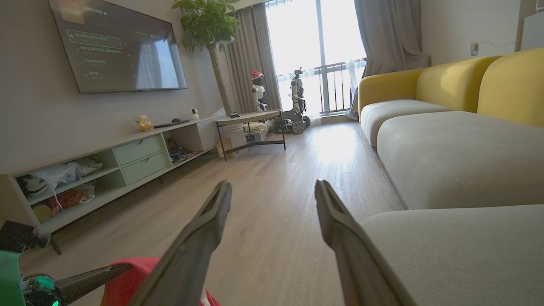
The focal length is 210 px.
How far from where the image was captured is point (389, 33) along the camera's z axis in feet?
9.22

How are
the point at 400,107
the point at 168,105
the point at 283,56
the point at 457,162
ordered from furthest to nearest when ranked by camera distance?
the point at 283,56 → the point at 168,105 → the point at 400,107 → the point at 457,162

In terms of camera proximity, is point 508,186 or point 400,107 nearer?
point 508,186

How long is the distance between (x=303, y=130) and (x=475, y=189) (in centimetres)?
272.6

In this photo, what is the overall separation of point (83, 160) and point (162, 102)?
1051 mm

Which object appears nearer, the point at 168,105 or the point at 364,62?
the point at 168,105

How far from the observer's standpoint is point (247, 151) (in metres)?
2.65

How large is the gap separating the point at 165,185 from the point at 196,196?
1.684 ft

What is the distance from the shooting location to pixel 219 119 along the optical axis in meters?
2.52

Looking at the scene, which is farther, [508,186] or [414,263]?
[508,186]

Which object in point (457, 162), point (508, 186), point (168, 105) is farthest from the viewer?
point (168, 105)

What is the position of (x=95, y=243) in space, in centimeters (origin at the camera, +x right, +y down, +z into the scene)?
(-99.4, 52.0, 116.8)

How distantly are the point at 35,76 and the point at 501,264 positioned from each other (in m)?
2.18

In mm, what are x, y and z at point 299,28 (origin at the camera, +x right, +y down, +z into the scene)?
(469, -2026, 3464)

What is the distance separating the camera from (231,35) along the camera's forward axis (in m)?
2.77

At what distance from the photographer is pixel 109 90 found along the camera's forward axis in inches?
65.42

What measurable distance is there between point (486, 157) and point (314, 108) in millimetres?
3143

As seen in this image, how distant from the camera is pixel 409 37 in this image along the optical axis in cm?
275.3

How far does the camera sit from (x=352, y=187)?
130.1cm

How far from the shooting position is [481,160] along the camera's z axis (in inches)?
23.16

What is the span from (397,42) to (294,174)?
249.6cm

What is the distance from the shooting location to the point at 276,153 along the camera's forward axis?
2.30 m

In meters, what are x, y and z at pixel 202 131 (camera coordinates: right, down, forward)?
(-0.725, -0.217, 2.228)
